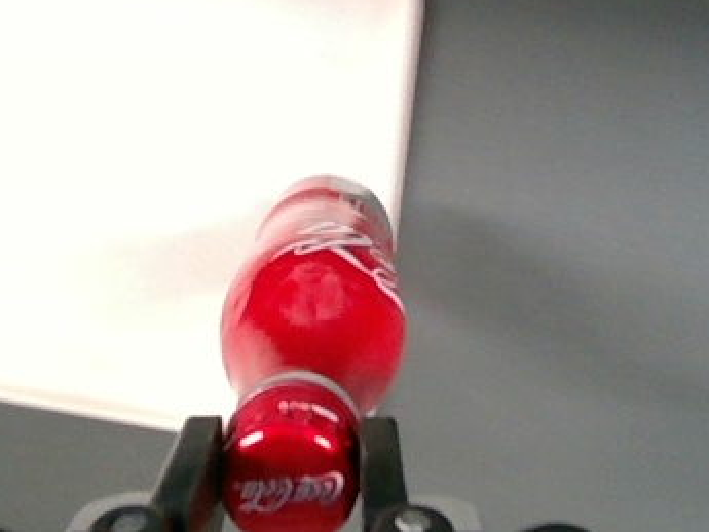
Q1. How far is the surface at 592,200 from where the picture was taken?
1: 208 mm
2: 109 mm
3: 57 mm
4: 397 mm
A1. 4

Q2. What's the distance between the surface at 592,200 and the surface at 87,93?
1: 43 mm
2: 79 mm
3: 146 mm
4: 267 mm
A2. 4

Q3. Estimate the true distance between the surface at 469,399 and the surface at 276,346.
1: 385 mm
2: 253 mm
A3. 2

